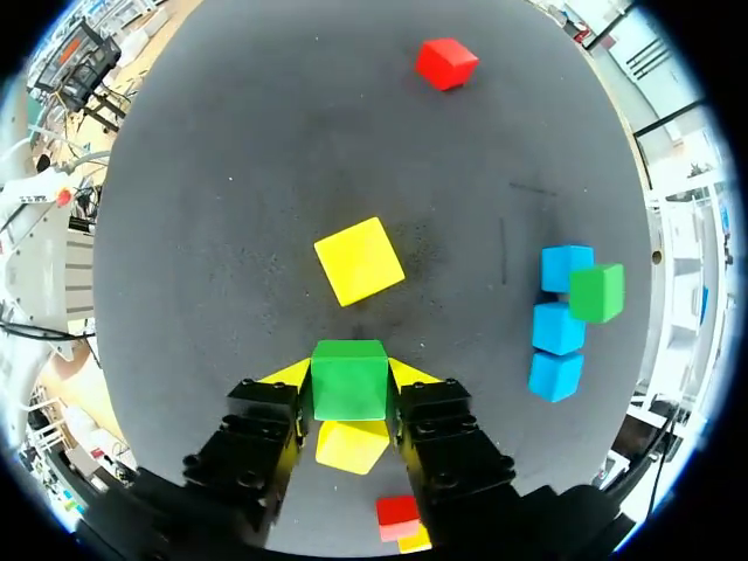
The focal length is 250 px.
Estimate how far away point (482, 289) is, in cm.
13.4
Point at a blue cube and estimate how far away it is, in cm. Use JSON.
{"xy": [562, 260], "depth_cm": 11.8}
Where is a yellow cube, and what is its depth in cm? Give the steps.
Position in the image: (359, 262)
Endpoints: (345, 229), (373, 293)
Apparent span = √((373 - 345)² + (293 - 229)²) = 70 px
True span ≈ 2.9 cm
Distance from the camera = focal length · true span / apparent span = 250 · 2.9 / 70 = 10.4 cm
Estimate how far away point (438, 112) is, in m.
0.135
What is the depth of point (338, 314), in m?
0.131
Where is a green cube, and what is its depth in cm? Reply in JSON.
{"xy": [348, 368], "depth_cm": 9.2}
